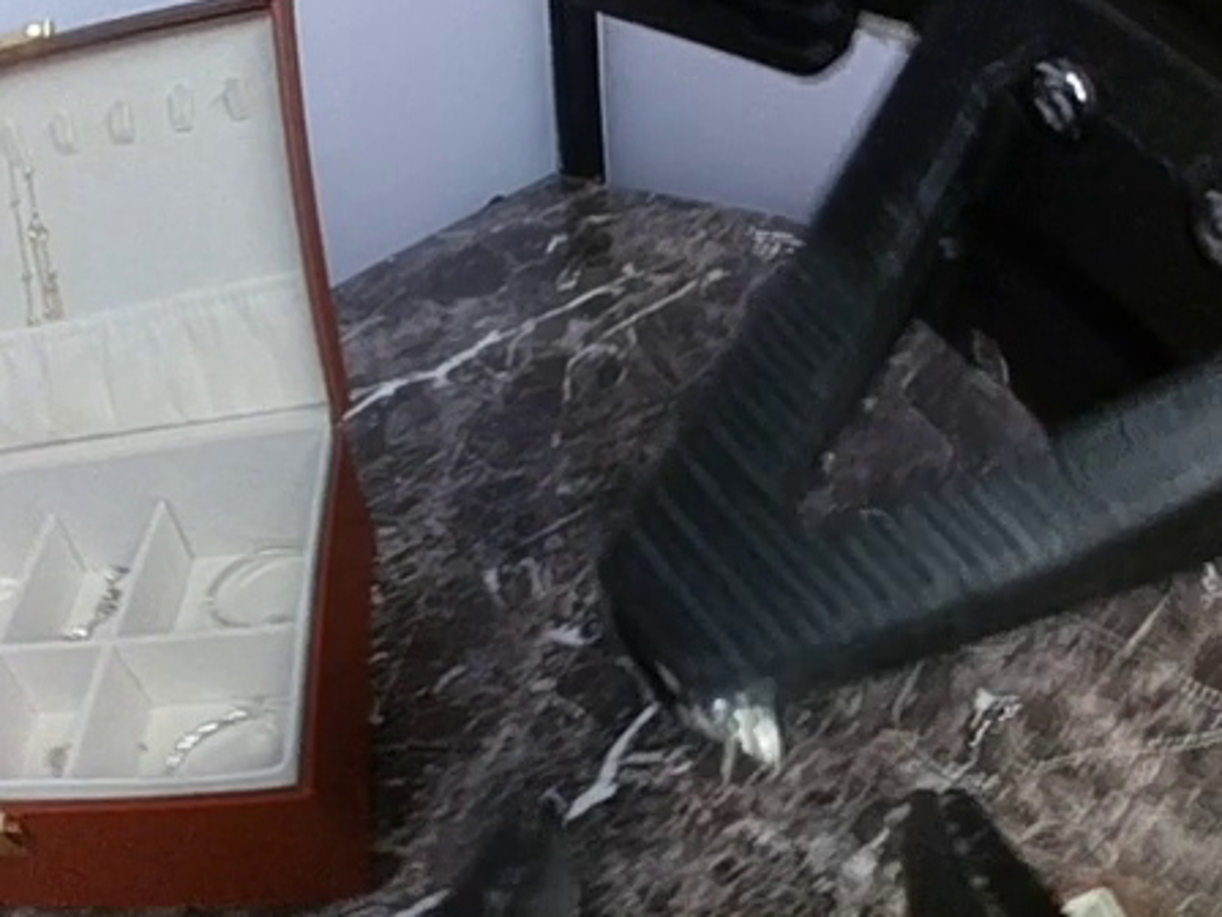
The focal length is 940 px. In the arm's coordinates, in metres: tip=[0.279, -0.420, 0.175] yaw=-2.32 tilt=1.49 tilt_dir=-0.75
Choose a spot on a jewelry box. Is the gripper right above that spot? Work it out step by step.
Jewelry box: at (121, 530)
Where the gripper would land: (741, 839)
Error right in the image: about -0.259 m
Error up in the image: about 0.200 m
Image right, in the arm's axes = (cos(yaw), sin(yaw)) = (cos(-2.32), sin(-2.32)) = (-0.681, -0.732)
Image up, in the arm's axes = (-sin(yaw), cos(yaw)) = (0.732, -0.681)
Move = error right * image right + error up * image up = -0.259 * (-0.681, -0.732) + 0.200 * (0.732, -0.681) = (0.323, 0.053) m
Target = tip + move = (0.279, -0.420) + (0.323, 0.053) = (0.602, -0.367) m
Distance to move = sqrt(0.323^2 + 0.053^2) = 0.327 m
Lined up (within 0.02 m)? 0.327 >= 0.02, so no
